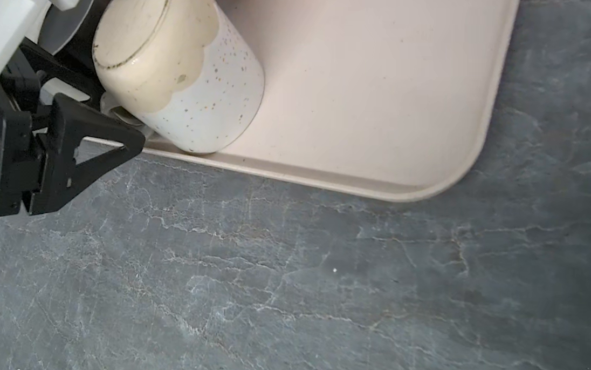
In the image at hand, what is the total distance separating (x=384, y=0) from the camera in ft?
0.83

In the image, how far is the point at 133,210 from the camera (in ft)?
0.94

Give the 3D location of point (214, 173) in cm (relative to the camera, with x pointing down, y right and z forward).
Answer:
(-0.8, -6.2, 26.7)

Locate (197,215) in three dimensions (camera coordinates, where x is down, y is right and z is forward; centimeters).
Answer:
(2.2, -7.4, 26.0)

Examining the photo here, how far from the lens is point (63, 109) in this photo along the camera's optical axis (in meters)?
0.17

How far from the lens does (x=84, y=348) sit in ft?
0.86

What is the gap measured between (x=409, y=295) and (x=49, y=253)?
1.053 ft

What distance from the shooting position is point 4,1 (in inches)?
5.53

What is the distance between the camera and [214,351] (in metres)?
0.22

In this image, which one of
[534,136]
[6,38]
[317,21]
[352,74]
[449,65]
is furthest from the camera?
[317,21]

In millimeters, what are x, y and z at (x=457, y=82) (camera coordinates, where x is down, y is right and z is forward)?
(-49, 79, 218)

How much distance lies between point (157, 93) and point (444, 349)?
0.624ft

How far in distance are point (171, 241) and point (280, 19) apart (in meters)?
0.18

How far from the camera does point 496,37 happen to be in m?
0.22

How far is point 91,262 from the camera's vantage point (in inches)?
11.34

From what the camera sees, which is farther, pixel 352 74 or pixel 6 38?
pixel 352 74

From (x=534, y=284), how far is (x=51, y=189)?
0.24 metres

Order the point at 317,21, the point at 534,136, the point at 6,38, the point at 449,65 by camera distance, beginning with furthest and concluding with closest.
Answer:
the point at 317,21 → the point at 449,65 → the point at 534,136 → the point at 6,38

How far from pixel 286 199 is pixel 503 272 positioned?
110mm

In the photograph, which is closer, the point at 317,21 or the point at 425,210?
the point at 425,210

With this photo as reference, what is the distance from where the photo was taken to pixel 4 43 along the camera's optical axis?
145 millimetres

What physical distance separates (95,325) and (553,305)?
0.28 meters

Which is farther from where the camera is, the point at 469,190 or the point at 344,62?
the point at 344,62
